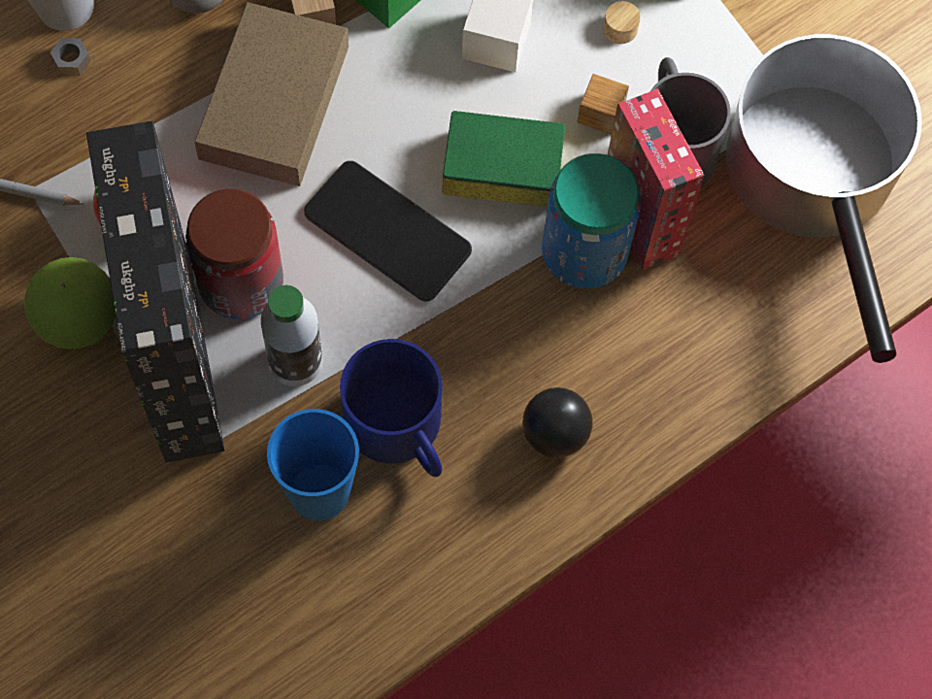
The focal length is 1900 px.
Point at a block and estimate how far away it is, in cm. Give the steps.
Position in the image: (601, 103)
Edge pixels: (594, 127), (611, 80)
Size in pixels = sqrt((611 - 594)^2 + (127 - 80)^2) = 50 px
True size ≈ 4.9 cm
Distance = focal length * true size / size in pixels = 1900 * 4.9 / 50 = 186.2 cm
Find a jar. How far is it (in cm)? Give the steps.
Position in the image: (590, 220)
Edge pixels: (547, 214), (634, 227)
Size in pixels = sqrt((634 - 547)^2 + (227 - 214)^2) = 88 px
True size ≈ 7.9 cm
Distance = focal length * true size / size in pixels = 1900 * 7.9 / 88 = 170.6 cm
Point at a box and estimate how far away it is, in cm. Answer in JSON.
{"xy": [656, 175], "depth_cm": 165.4}
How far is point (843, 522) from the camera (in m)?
2.353
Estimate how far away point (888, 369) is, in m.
2.429
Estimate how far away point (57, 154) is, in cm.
184.0
